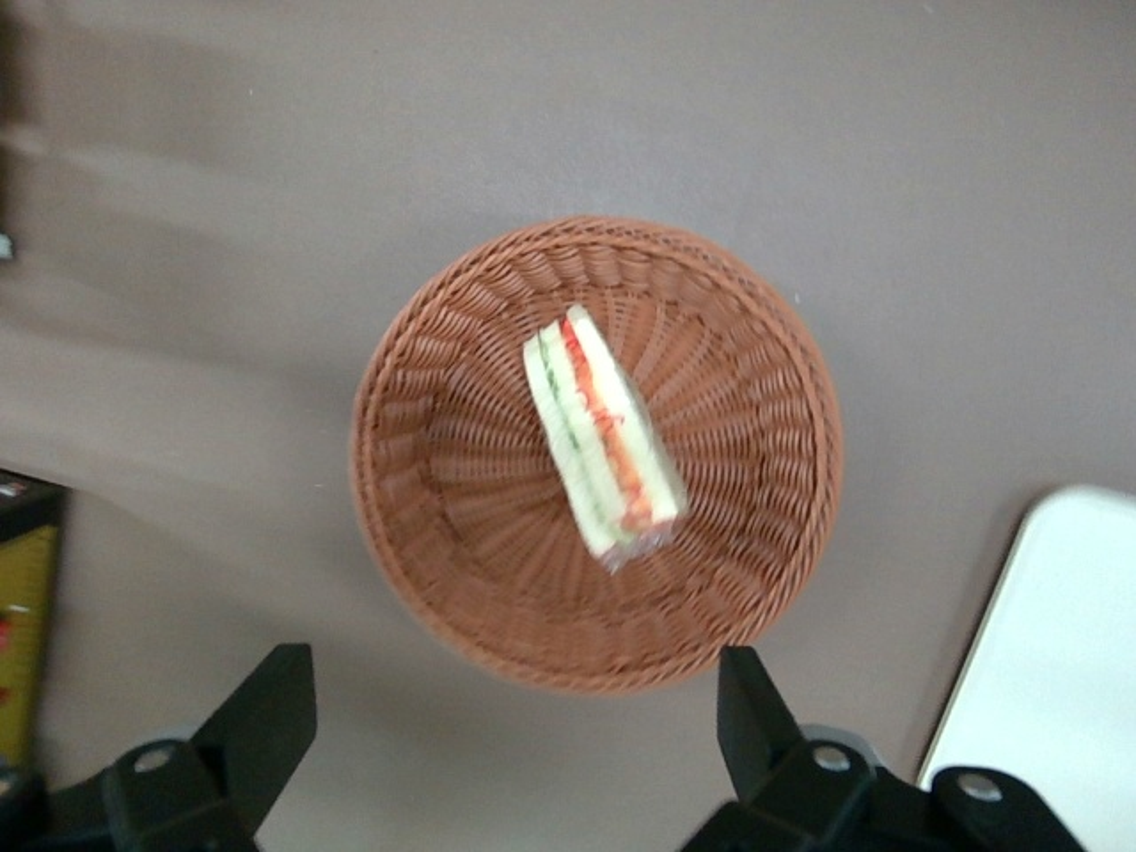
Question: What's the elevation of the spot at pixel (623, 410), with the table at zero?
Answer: Around 0.094m.

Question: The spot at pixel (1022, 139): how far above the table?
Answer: Around 0.000m.

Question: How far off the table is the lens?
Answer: Around 0.455m.

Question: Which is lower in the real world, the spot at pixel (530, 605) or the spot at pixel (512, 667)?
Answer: The spot at pixel (530, 605).

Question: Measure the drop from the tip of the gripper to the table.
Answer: Around 0.305m.

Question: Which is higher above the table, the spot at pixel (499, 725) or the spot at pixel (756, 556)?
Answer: The spot at pixel (756, 556).

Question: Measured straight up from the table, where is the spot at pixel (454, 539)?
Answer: Around 0.015m.

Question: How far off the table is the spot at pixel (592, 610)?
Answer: Around 0.016m.

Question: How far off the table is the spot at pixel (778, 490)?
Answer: Around 0.031m.

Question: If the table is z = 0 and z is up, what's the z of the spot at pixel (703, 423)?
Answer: Around 0.019m.

